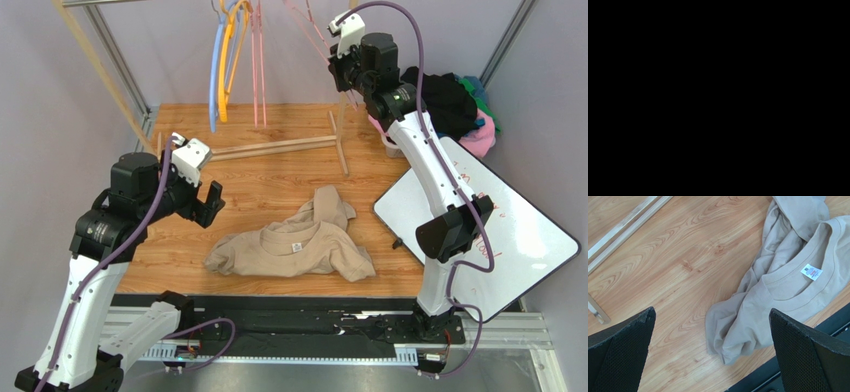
Input: Which way is the t-shirt seen at x=788, y=281 from the gripper, left or right?
Output: right
Input: How far is the t-shirt seen at x=788, y=281 in front of your fingers, counting only the gripper's forward direction? Don't use digits.
Output: seventeen centimetres
